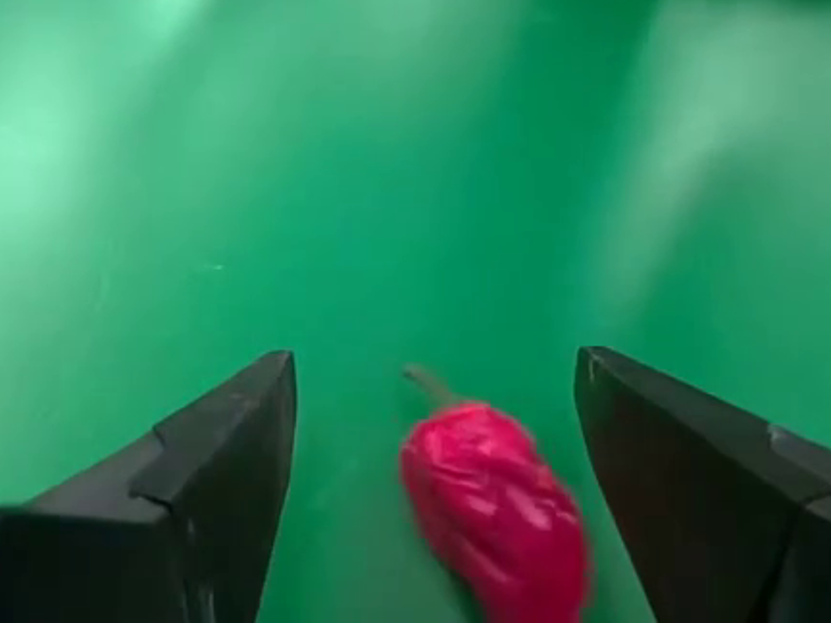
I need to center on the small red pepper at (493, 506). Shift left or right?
right
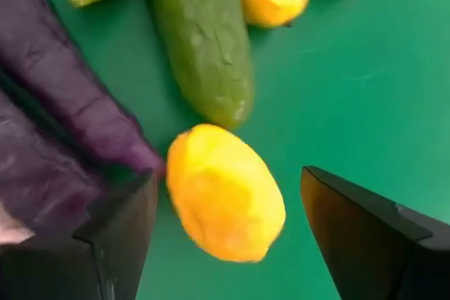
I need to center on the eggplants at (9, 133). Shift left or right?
left
